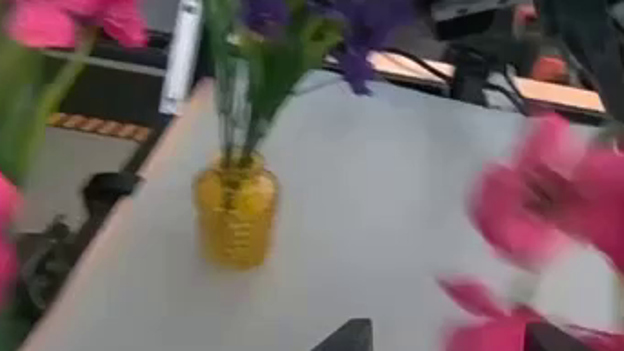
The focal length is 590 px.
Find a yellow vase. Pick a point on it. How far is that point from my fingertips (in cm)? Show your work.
Where the fingertips would meet: pixel (455, 339), depth ≈ 10.9 cm
Yellow vase: pixel (235, 191), depth ≈ 49.8 cm
Forward = object depth - fingertip depth = 49.8 - 10.9 = 38.9 cm
Right of the fingertips ≈ -14.8 cm
Down from the fingertips ≈ -5.9 cm
Straight-line distance = sqrt(forward^2 + right^2 + down^2) = sqrt(38.9^2 + (-14.8)^2 + (-5.9)^2) = 42.0 cm
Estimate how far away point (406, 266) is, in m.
0.579
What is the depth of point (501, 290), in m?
0.575
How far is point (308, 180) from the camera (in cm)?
65.6
